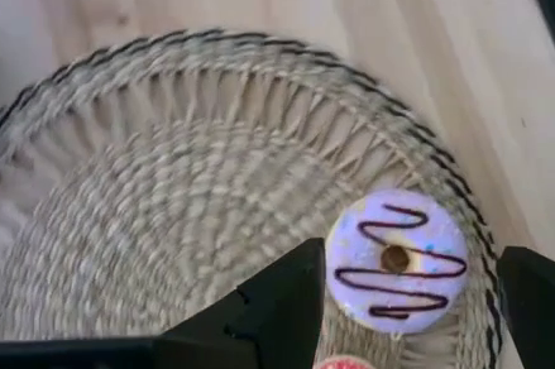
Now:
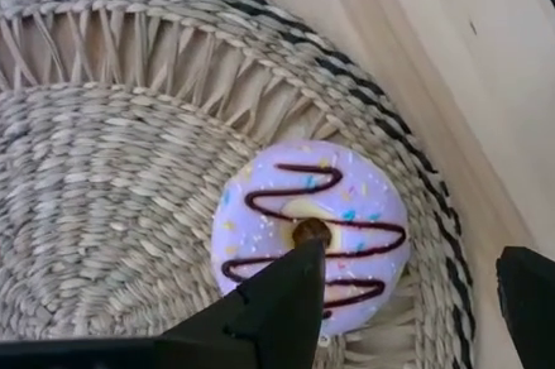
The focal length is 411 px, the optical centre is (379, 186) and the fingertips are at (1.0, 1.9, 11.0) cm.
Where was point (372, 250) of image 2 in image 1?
[443, 274]
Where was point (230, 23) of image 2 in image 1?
[350, 95]
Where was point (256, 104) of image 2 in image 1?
[361, 156]
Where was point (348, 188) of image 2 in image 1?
[431, 229]
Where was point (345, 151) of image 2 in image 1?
[430, 201]
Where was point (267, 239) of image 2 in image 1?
[369, 256]
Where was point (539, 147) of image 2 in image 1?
out of view
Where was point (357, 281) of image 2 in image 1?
[429, 294]
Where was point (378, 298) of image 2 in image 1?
[442, 310]
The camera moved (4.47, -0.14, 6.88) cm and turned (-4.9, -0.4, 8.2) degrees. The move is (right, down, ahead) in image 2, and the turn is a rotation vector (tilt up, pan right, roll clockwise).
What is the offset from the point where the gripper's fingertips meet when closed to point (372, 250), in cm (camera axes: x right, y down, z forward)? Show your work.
Match in image 1: (443, 274)
Lens distortion: small
With the camera's turn undone = (443, 274) rotated by (4.9, 0.4, -8.2) degrees = (454, 228)
Parallax in x = 454 - 372 = 82 px
Pixels from centre = 454 - 379 = 75 px
Depth = (focal length * move right - pixels from centre * move ahead) / parallax = (411 * 4.47 - 75 * 6.88) / 82 = (1837.17 - 516) / 82 = 1321.17 / 82 = 16.1 cm
Right of the camera = (x - centre x) * depth / focal length = (372 - 379) * 16.1 / 411 = -0.3 cm
Down from the camera = (y - centre y) * depth / focal length = (250 - 186) * 16.1 / 411 = 2.5 cm
Offset = (right, down, depth) - fingertips = (-0.3, 2.5, 16.1) - (1.0, 1.9, 11.0) = (-1.3, 0.6, 5.1) cm
Is that point where the fingertips would close? no
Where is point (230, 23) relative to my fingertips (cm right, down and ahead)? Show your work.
Match in image 1: (350, 95)
Lens distortion: small
With the camera's turn undone = (350, 95) rotated by (4.9, 0.4, -8.2) degrees = (337, 63)
Parallax in x = 337 - 230 = 107 px
Pixels from centre = 337 - 379 = -42 px
Depth = (focal length * move right - pixels from centre * move ahead) / parallax = (411 * 4.47 - (-42) * 6.88) / 107 = (1837.17 - (-288.96)) / 107 = 2126.13 / 107 = 19.9 cm
Right of the camera = (x - centre x) * depth / focal length = (230 - 379) * 19.9 / 411 = -7.2 cm
Down from the camera = (y - centre y) * depth / focal length = (23 - 186) * 19.9 / 411 = -7.9 cm
Offset = (right, down, depth) - fingertips = (-7.2, -7.9, 19.9) - (1.0, 1.9, 11.0) = (-8.2, -9.8, 8.9) cm
Is that point where the fingertips would close? no
